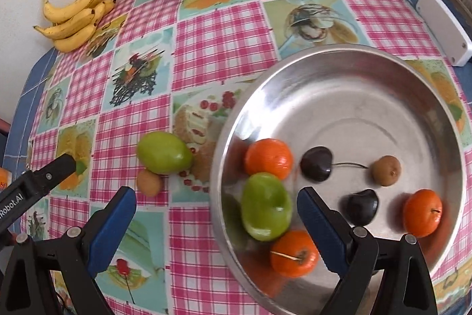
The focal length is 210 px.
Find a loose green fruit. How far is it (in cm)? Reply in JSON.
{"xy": [164, 152], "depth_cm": 17.6}
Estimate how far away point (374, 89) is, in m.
0.155
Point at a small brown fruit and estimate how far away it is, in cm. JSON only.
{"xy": [149, 183], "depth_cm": 18.5}
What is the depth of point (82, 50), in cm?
37.8
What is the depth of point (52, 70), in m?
0.421
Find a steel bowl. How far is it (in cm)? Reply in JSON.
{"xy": [344, 75], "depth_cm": 16.4}
